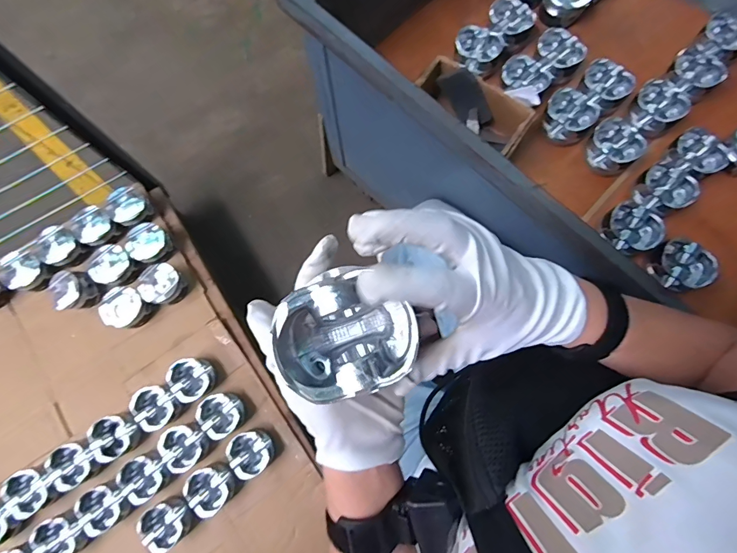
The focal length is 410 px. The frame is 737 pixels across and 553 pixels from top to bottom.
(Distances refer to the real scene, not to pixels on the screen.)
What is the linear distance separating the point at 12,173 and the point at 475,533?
4.651 feet

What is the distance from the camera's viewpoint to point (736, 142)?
654mm

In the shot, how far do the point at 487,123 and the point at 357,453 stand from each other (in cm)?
62.3

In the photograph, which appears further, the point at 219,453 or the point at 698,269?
the point at 219,453

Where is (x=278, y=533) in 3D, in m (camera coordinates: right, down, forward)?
(-0.182, 0.529, 0.854)

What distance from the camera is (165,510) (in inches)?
33.02

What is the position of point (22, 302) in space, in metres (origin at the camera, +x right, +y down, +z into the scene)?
(-0.791, 0.058, 0.979)

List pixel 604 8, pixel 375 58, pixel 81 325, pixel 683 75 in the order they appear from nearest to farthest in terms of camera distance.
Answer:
1. pixel 375 58
2. pixel 683 75
3. pixel 604 8
4. pixel 81 325

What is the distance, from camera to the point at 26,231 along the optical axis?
98.5 centimetres

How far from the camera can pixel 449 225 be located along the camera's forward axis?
23.5 centimetres

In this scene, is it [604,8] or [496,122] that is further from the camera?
[604,8]

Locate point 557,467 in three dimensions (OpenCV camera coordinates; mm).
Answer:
(118, 119, 249)

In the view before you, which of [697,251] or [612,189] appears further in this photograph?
[612,189]

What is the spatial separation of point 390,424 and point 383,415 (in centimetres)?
1.1

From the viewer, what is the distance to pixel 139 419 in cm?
86.4

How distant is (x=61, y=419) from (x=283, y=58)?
46.82 inches

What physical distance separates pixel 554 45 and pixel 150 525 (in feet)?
3.94

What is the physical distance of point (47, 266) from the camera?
960 mm

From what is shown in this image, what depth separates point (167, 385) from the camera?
0.88m

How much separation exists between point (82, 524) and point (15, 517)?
129 mm

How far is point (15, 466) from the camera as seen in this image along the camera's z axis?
0.90 m

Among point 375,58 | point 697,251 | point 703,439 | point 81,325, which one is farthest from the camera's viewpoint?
point 81,325

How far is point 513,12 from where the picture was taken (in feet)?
2.44
